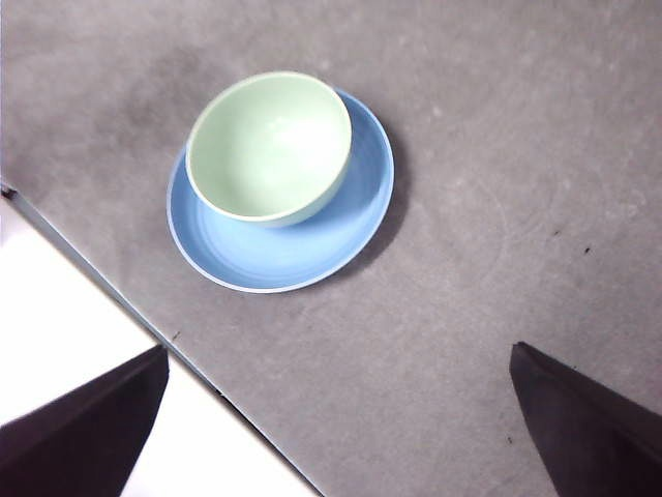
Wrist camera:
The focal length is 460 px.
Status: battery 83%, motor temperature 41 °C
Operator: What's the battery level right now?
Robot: 83%
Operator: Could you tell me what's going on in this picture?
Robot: A pale green bowl sits tilted on a blue plate on a grey surface, with two dark gripper fingers reaching in from the bottom corners.
Operator: How far is the bowl seen at [270, 145] from where the picture was taken?
Robot: 428mm
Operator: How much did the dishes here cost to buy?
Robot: I can't tell the price of the dishes from a photo.
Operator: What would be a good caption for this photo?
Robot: A pale green bowl resting on a blue plate.
